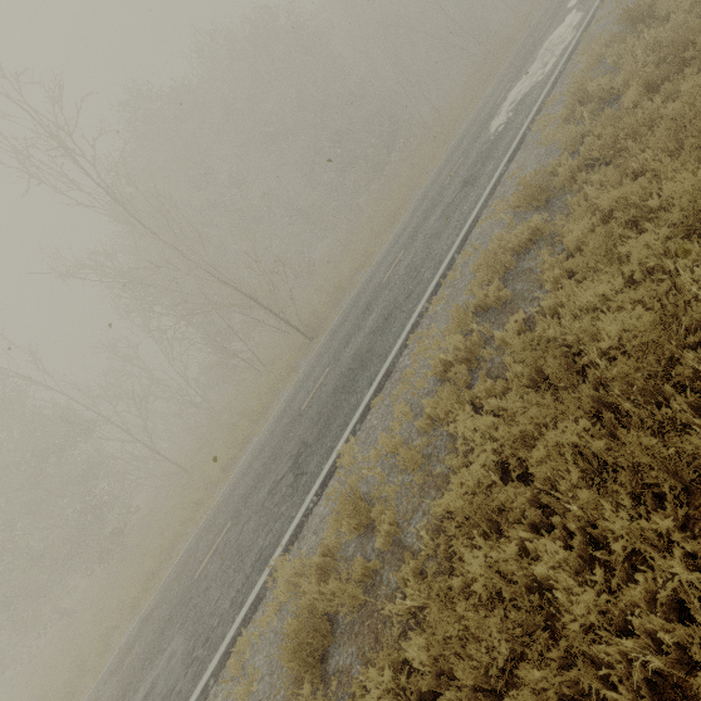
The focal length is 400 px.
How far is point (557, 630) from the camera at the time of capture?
349cm

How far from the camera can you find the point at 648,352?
371 centimetres

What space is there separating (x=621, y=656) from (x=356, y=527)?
3767 millimetres

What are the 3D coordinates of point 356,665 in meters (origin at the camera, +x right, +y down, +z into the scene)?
(0.08, 3.70, 4.89)

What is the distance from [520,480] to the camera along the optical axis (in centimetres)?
471

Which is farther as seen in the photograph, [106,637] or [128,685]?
[106,637]

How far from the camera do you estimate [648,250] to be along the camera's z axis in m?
4.97

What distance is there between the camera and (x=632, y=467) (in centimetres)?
358

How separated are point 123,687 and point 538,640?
10914mm

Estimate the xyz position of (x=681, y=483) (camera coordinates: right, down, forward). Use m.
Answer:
(2.76, 1.10, 3.30)

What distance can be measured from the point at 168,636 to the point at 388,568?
731 cm

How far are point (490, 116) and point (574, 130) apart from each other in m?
9.22

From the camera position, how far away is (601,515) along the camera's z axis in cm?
342

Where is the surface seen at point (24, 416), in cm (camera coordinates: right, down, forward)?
(-1880, 375, 2405)

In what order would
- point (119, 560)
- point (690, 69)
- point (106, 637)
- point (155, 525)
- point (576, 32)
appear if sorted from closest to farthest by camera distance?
point (690, 69)
point (576, 32)
point (106, 637)
point (155, 525)
point (119, 560)

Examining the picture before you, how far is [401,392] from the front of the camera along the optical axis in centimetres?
808

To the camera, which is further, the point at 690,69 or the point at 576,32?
the point at 576,32

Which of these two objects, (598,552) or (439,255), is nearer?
(598,552)

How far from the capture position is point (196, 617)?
9.03 metres

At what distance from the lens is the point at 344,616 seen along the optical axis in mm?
5529

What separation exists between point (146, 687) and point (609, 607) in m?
10.0

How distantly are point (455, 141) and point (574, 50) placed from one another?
7171 millimetres

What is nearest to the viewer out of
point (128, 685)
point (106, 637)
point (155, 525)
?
point (128, 685)
